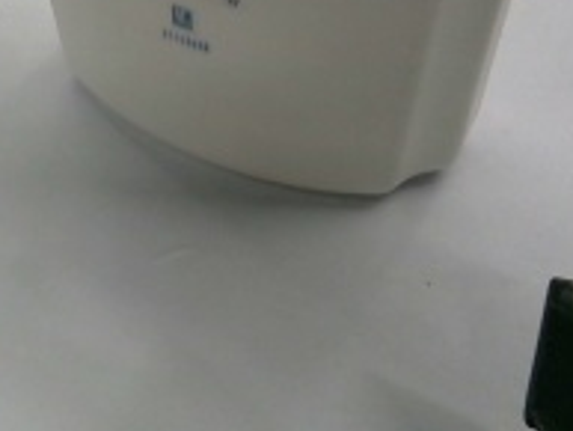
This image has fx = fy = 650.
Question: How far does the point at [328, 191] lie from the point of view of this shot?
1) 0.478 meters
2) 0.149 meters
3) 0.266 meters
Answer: 2) 0.149 meters

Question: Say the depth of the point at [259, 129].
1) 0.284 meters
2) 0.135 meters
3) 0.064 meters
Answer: 2) 0.135 meters

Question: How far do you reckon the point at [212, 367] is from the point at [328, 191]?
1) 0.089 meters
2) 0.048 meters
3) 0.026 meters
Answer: 2) 0.048 meters

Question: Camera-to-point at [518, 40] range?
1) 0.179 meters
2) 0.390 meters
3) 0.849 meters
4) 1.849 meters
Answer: 1) 0.179 meters

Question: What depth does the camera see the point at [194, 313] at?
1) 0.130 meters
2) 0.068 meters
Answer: 1) 0.130 meters

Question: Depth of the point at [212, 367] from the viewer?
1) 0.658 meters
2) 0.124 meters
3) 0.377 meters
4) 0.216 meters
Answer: 2) 0.124 meters

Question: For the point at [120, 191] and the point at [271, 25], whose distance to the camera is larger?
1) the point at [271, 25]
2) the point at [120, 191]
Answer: 2) the point at [120, 191]

